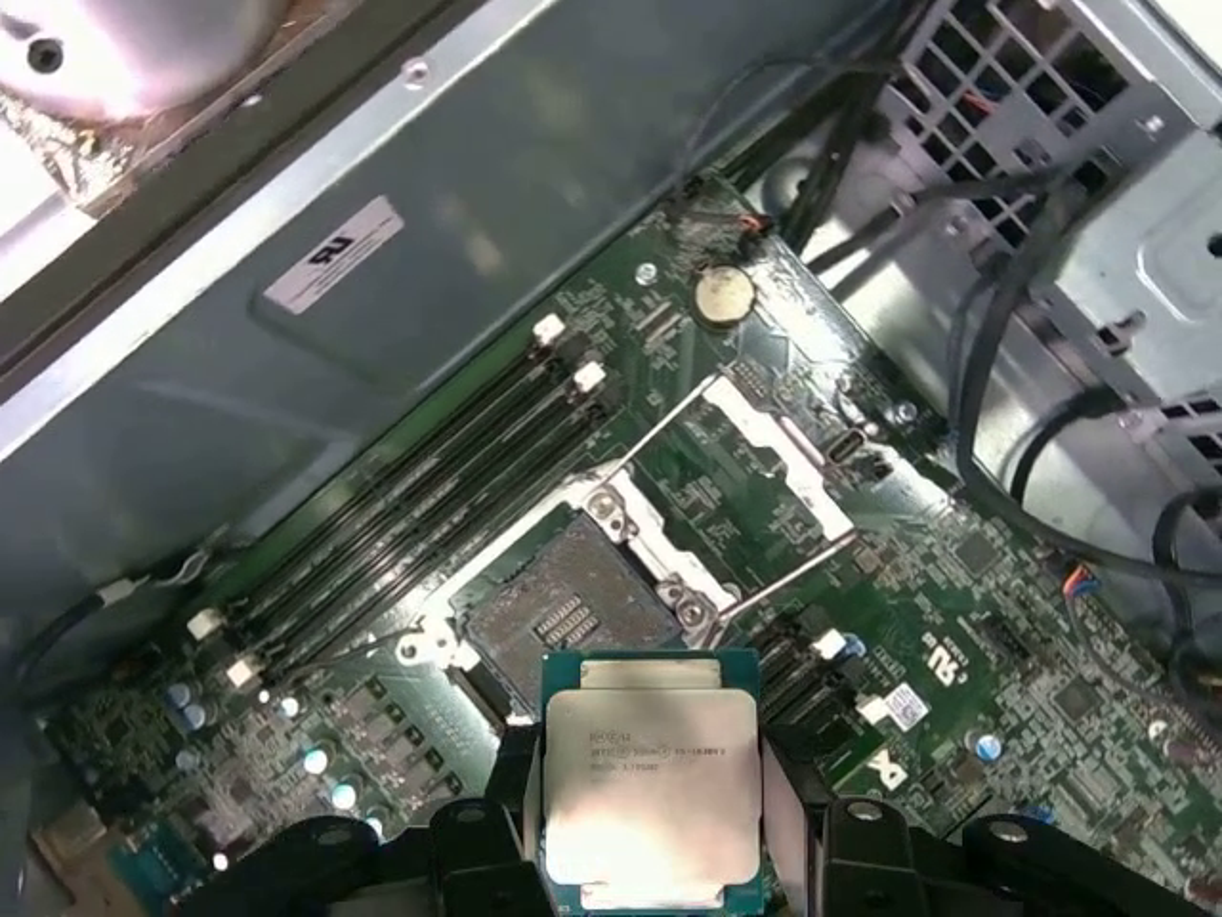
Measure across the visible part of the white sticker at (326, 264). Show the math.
Physical size ~ 3.1 cm
Edges: (280, 305), (393, 208)
Apparent size = sqrt((393 - 280)**2 + (305 - 208)**2) = 149 px
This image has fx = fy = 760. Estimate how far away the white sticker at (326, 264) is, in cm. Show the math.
Depth = focal length * physical size / apparent size = 760 * 3.1 / 149 = 15.8 cm
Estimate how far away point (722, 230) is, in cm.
26.5
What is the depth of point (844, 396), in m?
0.261
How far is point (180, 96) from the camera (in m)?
0.286
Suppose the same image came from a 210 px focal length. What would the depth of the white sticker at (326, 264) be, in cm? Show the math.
Depth = focal length * physical size / apparent size = 210 * 3.1 / 149 = 4.4 cm
